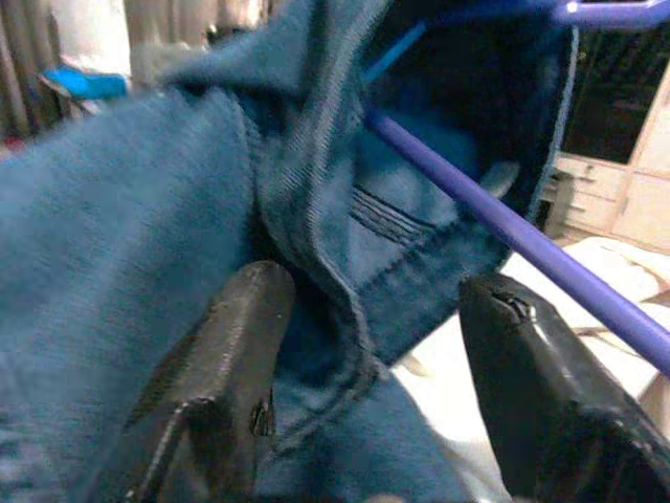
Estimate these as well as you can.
Calculate the distance from the surface at <286, 79> to the surface at <257, 446>.
A: 8.8 cm
B: 17.2 cm
A: 8.8 cm
The surface at <342, 344> — depth?
A: 11.8 cm
B: 26.7 cm
C: 17.8 cm
A: 11.8 cm
From this vantage point, how far off is the surface at <268, 230>?
A: 11.7 cm
B: 3.9 cm
C: 6.7 cm
A: 11.7 cm
Say the depth of the surface at <257, 446>.
A: 12.1 cm
B: 7.3 cm
B: 7.3 cm
